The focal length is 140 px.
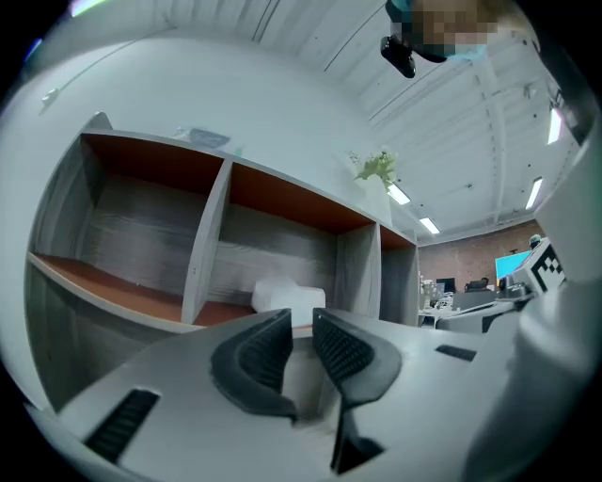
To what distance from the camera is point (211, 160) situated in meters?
0.157

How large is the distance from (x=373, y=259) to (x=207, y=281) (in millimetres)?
316

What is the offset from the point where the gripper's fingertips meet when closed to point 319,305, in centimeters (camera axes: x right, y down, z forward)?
(1.7, 3.7, 8.1)

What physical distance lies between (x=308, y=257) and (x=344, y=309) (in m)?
0.156

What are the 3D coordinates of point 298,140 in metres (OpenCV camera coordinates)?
(-0.010, -0.333, 0.409)

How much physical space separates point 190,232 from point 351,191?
494mm

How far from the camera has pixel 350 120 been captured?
2.128 feet

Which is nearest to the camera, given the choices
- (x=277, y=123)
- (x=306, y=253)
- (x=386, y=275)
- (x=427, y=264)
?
(x=306, y=253)

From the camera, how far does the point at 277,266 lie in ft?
0.986

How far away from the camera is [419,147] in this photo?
4.517 feet

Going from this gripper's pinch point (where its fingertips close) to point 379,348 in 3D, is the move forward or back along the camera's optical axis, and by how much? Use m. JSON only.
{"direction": "back", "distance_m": 0.066}

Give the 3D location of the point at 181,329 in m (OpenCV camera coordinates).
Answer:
(-0.118, 0.087, 0.101)

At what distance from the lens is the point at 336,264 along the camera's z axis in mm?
381

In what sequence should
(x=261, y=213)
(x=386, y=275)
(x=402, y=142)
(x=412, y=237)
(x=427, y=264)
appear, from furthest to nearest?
(x=427, y=264) → (x=402, y=142) → (x=386, y=275) → (x=412, y=237) → (x=261, y=213)

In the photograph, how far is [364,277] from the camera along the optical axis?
0.292m

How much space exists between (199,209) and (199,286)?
0.172 m

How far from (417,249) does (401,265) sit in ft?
0.256

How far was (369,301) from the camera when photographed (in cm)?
26.6

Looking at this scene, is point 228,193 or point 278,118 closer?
point 228,193

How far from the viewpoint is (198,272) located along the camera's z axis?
12.6 centimetres

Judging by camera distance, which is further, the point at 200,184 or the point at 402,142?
the point at 402,142

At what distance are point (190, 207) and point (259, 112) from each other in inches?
15.09

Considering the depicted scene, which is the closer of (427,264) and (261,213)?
(261,213)

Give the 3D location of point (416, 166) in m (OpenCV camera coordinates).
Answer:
(1.775, -1.179, 1.698)

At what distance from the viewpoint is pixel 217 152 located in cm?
15.2

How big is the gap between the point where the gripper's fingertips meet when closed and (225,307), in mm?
178

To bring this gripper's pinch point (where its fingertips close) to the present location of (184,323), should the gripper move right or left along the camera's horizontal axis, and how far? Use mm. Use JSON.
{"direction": "left", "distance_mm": 124}
